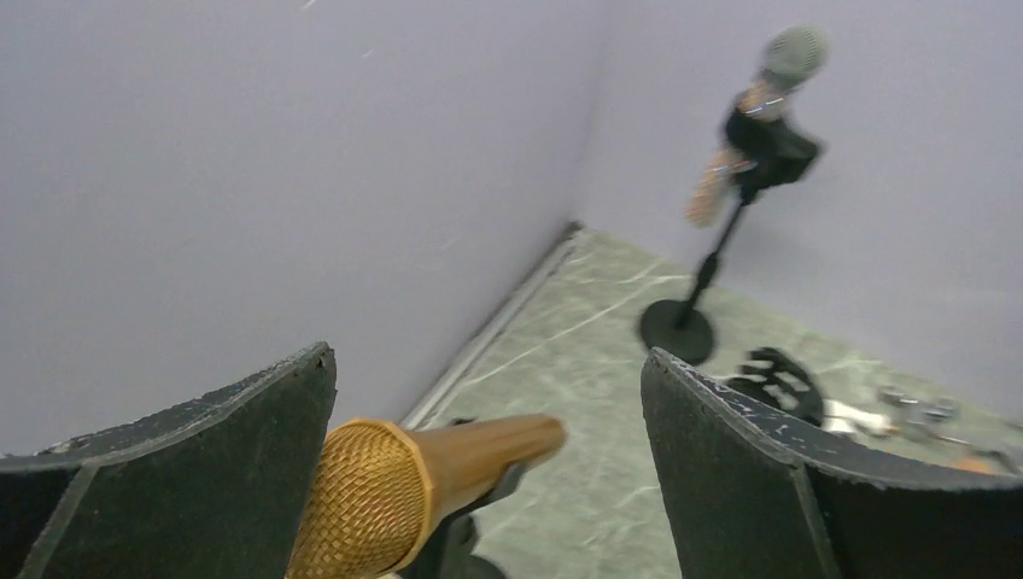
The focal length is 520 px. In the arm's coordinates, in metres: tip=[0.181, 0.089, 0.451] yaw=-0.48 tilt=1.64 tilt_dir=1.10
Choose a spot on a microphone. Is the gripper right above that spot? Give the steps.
Microphone: at (399, 477)
Where the gripper would land: (474, 480)
Gap right in the picture: about -0.025 m
Gap up in the picture: about -0.021 m
Picture right, in the arm's axes = (cos(yaw), sin(yaw)) = (cos(-0.48), sin(-0.48)) = (0.887, -0.462)
Picture up, in the arm's axes = (-sin(yaw), cos(yaw)) = (0.462, 0.887)
Move = gap right * picture right + gap up * picture up = -0.025 * (0.887, -0.462) + (-0.021) * (0.462, 0.887) = (-0.032, -0.007) m
New position = tip + move = (0.181, 0.089) + (-0.032, -0.007) = (0.149, 0.082) m
Length of the move = sqrt((-0.032)^2 + (-0.007)^2) = 0.033 m
Lined up (within 0.02 m)? 0.033 >= 0.02, so no
